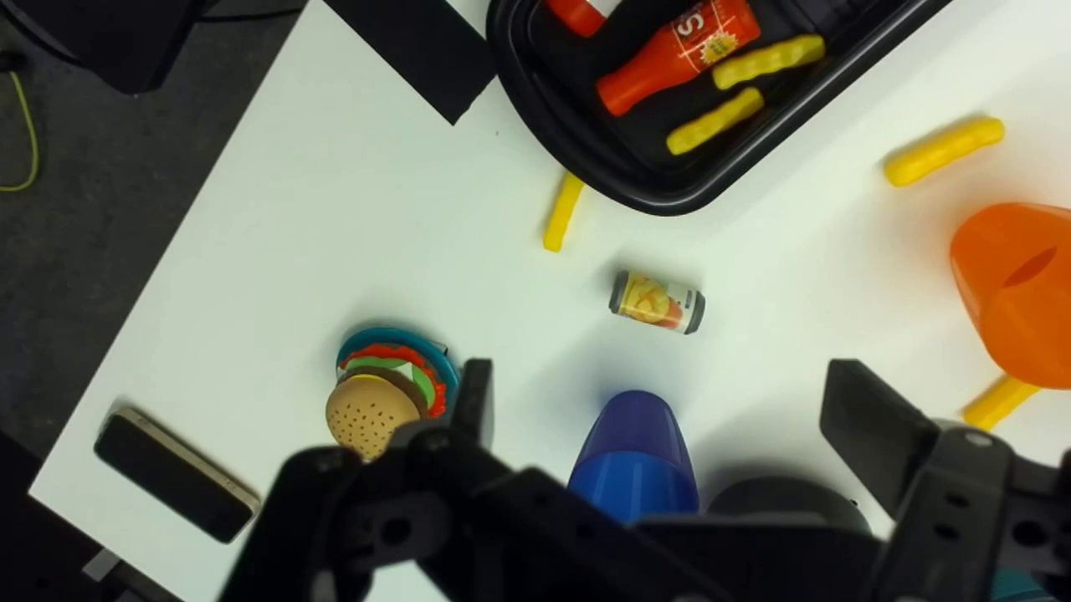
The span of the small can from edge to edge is 2.6 centimetres.
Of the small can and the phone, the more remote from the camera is the phone.
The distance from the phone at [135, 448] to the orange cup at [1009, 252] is 63.1 centimetres.
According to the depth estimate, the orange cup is 28.6 centimetres from the camera.
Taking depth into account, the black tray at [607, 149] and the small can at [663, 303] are 9.7 centimetres apart.
